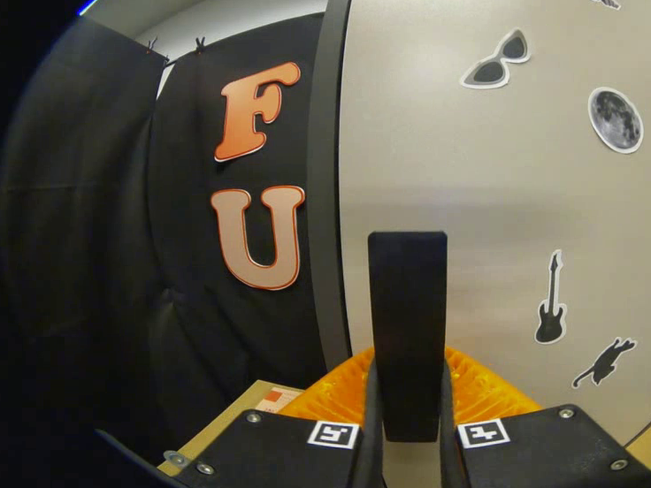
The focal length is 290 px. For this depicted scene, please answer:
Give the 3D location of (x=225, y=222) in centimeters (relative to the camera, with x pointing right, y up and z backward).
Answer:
(-27.1, 6.1, -74.7)

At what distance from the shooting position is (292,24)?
68.8 centimetres

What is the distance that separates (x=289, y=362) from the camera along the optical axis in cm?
74.2

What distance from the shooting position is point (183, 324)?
80.8cm

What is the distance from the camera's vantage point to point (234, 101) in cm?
73.3

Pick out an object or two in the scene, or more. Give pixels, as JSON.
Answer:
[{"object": "shoe cabinet door", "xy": [547, 190]}]

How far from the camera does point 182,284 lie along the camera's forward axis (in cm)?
81.0

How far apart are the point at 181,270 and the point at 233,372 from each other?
0.389 meters

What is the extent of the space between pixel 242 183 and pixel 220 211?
109mm

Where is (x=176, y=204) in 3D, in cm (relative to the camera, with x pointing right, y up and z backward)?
(-47.4, 12.5, -81.1)

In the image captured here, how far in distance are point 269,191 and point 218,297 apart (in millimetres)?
384

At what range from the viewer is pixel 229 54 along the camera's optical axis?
76.1cm

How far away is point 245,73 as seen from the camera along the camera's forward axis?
730 millimetres

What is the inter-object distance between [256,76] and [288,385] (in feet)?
3.353

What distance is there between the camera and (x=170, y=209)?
0.814 meters
